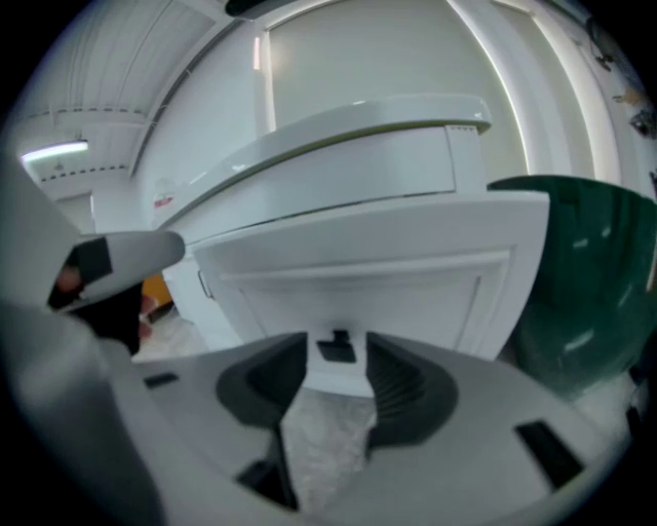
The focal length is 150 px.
[request] Can you tell how far pixel (276, 205) is from the camera?
[reply] 241mm
[request] Compare the depth of pixel (250, 180) and pixel (210, 312); which is closer to the camera?
[reply] pixel (250, 180)
[request] Distance of pixel (218, 181) relative to pixel (365, 134)?
[reply] 274mm
[request] More than 90mm between the camera and pixel (386, 187)?
[reply] yes
